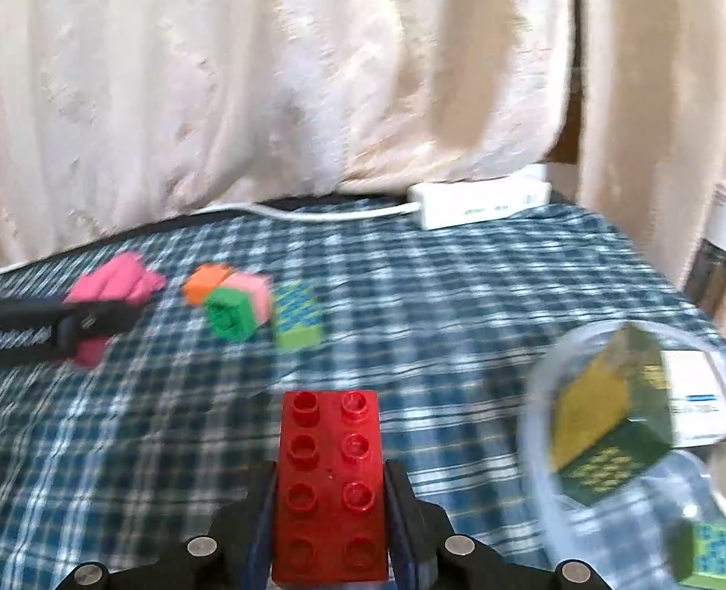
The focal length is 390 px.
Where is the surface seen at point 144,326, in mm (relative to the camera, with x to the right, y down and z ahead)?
(-179, 20, 287)

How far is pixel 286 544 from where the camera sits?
0.088 metres

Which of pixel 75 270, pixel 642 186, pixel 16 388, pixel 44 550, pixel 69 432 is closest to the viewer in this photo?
pixel 44 550

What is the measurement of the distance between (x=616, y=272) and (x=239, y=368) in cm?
36.1

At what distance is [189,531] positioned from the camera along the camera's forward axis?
145 millimetres

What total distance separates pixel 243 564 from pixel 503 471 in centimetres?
14.8

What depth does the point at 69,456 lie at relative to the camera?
0.176 meters

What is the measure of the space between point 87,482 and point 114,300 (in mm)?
109

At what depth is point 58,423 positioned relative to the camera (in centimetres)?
19.8

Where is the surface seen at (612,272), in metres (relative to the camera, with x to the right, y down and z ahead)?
(0.252, -0.035, 0.342)

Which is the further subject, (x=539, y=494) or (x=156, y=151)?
(x=156, y=151)

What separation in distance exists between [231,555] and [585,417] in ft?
0.503

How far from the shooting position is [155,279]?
12.93 inches

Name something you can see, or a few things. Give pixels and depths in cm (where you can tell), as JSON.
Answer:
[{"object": "folded pink foam roller", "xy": [116, 279]}, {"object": "red brick", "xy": [331, 482], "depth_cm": 10.1}, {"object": "yellow-green cardboard box", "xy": [609, 431], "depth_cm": 12.5}, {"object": "clear plastic bowl", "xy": [543, 520]}]

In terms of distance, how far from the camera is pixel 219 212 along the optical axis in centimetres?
48.3

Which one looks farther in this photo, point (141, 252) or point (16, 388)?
point (141, 252)

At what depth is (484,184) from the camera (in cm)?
41.5

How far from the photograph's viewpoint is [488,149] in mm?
364
